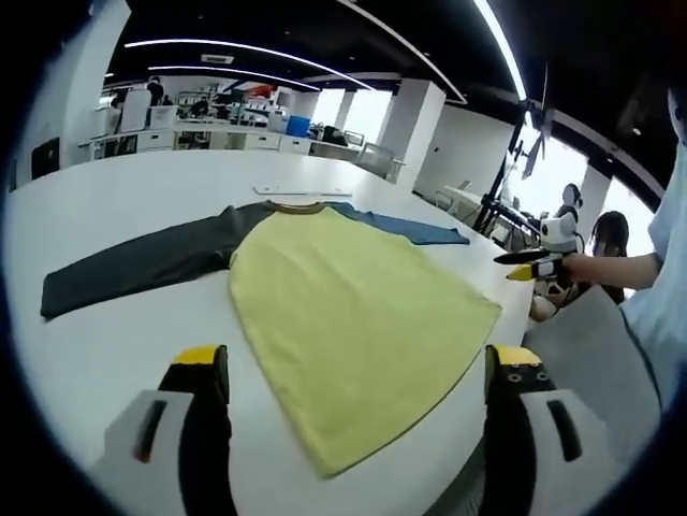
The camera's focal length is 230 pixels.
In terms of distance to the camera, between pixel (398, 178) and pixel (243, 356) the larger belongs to pixel (398, 178).
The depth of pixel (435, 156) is 4.6 m.
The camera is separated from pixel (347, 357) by 0.2 m.
